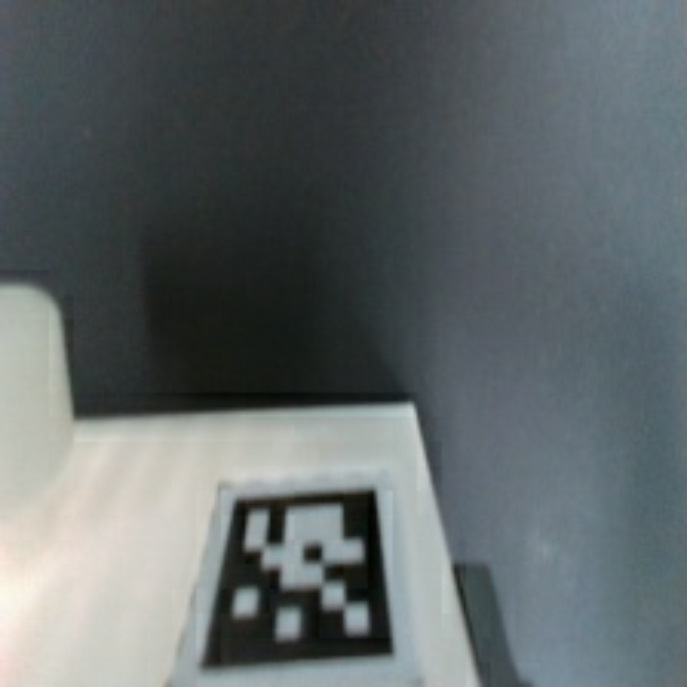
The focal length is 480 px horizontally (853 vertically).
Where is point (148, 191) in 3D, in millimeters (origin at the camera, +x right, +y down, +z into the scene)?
(-31, -13, 76)

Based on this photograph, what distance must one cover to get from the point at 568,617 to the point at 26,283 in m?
0.10

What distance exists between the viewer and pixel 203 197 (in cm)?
7.7

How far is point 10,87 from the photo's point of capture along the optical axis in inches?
2.88

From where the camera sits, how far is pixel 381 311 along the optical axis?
8.1 cm

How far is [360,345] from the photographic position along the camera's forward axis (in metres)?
0.08

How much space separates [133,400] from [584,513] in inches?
3.19

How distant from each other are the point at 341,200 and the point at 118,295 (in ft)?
0.12

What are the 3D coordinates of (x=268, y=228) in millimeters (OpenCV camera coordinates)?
(-13, -10, 78)

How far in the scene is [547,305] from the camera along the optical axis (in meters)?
0.08

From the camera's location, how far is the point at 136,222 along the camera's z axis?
77 millimetres

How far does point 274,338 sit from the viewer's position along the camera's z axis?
8.1 centimetres

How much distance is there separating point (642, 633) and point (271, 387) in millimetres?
76

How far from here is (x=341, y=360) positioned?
3.25 inches

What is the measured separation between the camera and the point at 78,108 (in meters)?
0.07

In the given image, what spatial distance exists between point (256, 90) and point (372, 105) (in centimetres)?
1.8

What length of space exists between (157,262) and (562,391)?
0.228 ft

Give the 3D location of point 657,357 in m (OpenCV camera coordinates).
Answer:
(0.054, 0.002, 0.084)
